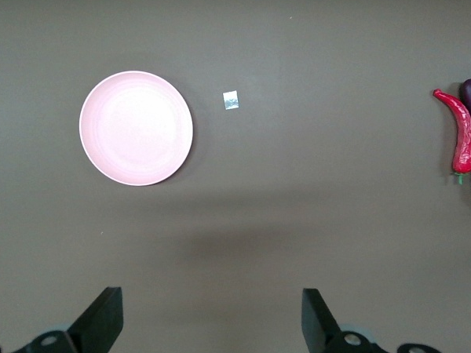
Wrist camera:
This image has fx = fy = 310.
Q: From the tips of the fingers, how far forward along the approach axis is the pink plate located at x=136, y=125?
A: approximately 0.395 m
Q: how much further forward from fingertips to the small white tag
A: approximately 0.398 m
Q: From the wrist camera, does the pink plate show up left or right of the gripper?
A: left
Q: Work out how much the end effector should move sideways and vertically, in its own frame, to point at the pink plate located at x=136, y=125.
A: left: 0.162 m, then up: 0.125 m
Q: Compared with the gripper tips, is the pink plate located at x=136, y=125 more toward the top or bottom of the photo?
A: top
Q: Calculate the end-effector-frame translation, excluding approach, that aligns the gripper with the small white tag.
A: right: 0.007 m, then up: 0.174 m
